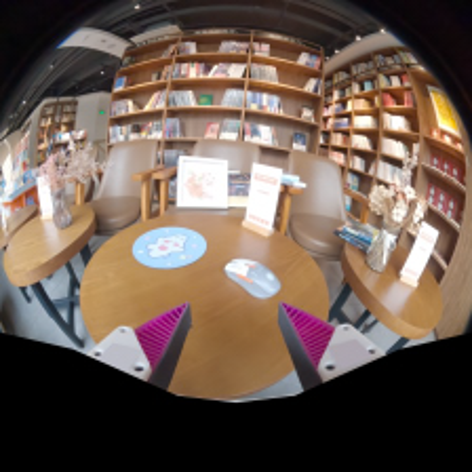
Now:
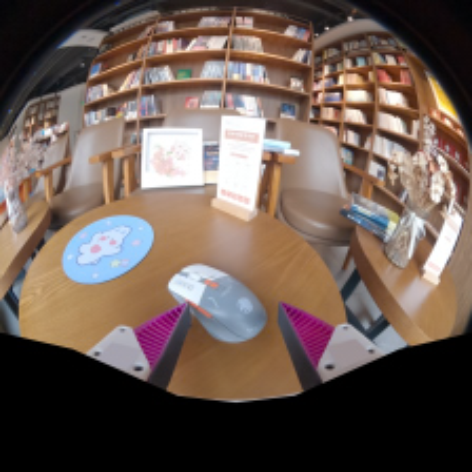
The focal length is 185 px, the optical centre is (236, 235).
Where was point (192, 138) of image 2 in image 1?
[219, 167]
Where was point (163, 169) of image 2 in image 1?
[195, 192]
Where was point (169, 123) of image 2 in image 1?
[199, 152]
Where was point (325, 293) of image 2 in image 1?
[315, 280]
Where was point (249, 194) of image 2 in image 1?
[268, 219]
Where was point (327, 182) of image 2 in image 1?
[330, 208]
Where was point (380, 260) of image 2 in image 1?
[361, 267]
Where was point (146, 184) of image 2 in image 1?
[181, 203]
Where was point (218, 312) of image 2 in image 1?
[256, 279]
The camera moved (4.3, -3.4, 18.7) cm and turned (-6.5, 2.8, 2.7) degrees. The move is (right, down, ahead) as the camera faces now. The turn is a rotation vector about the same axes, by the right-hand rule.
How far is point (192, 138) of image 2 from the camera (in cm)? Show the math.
In image 1: (219, 167)
Lens distortion: too large to triangulate
Depth ≈ 76.7 cm
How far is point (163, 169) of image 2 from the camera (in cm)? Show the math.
In image 1: (195, 192)
Lens distortion: too large to triangulate
Depth ≈ 74.2 cm
